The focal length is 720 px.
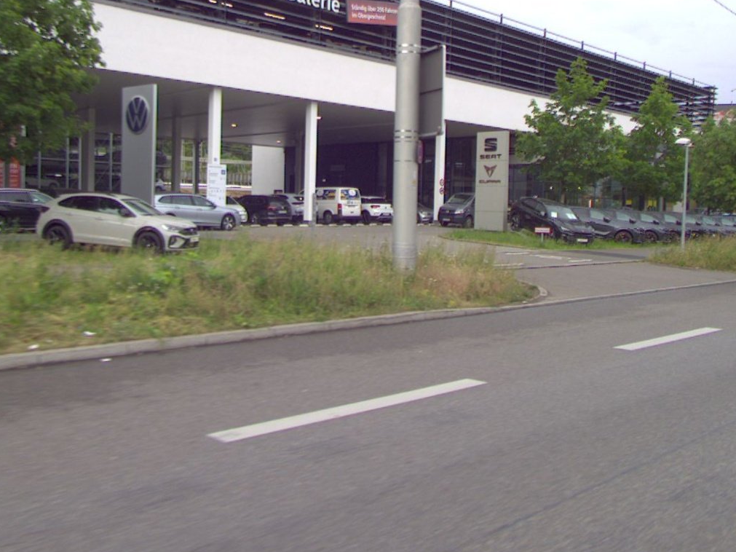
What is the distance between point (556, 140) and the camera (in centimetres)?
3673

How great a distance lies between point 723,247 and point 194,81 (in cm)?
2112

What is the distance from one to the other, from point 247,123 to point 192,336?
41.5 meters

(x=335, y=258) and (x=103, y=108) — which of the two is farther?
(x=103, y=108)

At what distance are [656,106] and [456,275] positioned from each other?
34828 millimetres

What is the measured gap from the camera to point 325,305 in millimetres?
10792

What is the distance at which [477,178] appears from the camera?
3501 centimetres

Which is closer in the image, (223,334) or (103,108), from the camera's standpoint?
(223,334)

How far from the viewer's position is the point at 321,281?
10778mm

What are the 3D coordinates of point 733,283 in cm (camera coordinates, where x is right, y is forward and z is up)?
(956, 2008, -15)

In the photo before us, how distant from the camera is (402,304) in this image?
38.9 ft

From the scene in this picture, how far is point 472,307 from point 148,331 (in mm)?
6060

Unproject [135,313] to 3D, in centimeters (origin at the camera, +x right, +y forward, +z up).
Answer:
(-293, 892, -46)

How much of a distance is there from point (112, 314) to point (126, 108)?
14.3 metres

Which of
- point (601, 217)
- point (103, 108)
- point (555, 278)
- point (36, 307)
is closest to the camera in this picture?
point (36, 307)

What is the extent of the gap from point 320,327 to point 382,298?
6.37ft

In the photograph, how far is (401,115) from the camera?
537 inches

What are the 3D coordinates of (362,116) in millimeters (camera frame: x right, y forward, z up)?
(-342, 42768, 9200)

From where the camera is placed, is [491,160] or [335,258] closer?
[335,258]

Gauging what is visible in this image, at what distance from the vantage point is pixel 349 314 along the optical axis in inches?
424

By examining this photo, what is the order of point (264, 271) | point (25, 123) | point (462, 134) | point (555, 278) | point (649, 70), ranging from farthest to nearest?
point (649, 70), point (462, 134), point (555, 278), point (25, 123), point (264, 271)

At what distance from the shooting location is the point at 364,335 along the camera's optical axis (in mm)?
9791

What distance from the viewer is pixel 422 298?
40.5 ft
